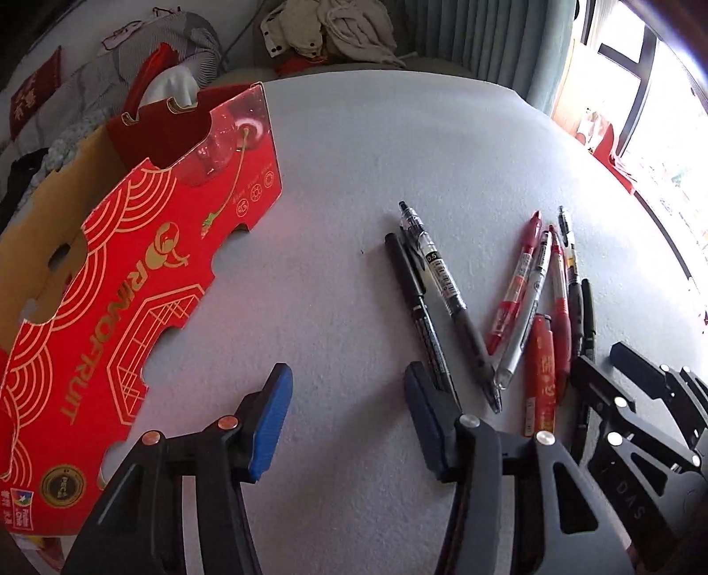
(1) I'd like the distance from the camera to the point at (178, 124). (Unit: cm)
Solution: about 15.0 centimetres
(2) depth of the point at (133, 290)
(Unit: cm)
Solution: about 9.4 centimetres
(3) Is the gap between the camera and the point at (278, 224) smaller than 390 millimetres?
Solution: yep
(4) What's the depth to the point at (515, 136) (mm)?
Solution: about 264 millimetres
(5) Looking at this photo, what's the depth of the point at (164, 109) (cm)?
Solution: about 13.8 centimetres
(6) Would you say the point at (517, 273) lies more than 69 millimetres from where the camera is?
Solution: yep
